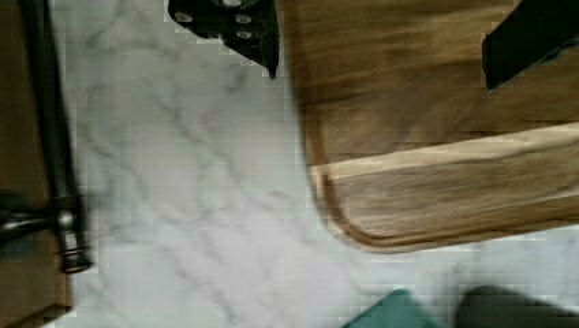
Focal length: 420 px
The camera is 39.3 centimeters above the counter.
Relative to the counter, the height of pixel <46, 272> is 3.6 centimeters.
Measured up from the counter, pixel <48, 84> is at 8.1 centimeters.
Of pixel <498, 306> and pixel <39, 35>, pixel <498, 306> is lower.
